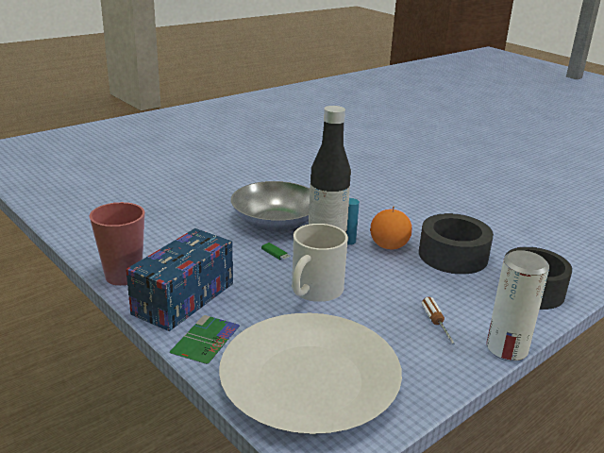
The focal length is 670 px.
So how far away from us is the plate located at (x=310, y=373) in this picture, in centimeters? Number only. 78.6
So how far away from us is the cup located at (x=119, y=238) in this picture, in centimeters? Number only. 90.0
So how far away from us is the spot at (x=273, y=221) in this picture, in centimeters? Number only. 104.9
So how far away from us is the bottle located at (x=330, y=174) in this picture, in centimeters? Number only. 96.2
So how far away from us is the spot at (x=313, y=336) in this picture, in centimeters? Number only. 84.0
